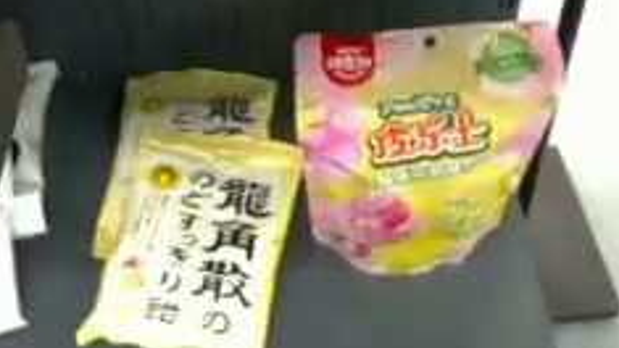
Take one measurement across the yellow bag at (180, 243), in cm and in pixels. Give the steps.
Real span ≈ 12.1 cm
Edge pixels: (122, 232), (277, 263)
Span in the image = √((277 − 122)² + (263 − 232)²) = 158 px
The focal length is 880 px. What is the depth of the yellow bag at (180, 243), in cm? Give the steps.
Distance = focal length × real span / span in the image = 880 × 12.1 / 158 = 67.4 cm
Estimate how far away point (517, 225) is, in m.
0.722
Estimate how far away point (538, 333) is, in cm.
64.6
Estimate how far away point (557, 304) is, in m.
1.211
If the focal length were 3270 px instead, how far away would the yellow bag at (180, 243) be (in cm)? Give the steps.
Distance = focal length × real span / span in the image = 3270 × 12.1 / 158 = 250.4 cm
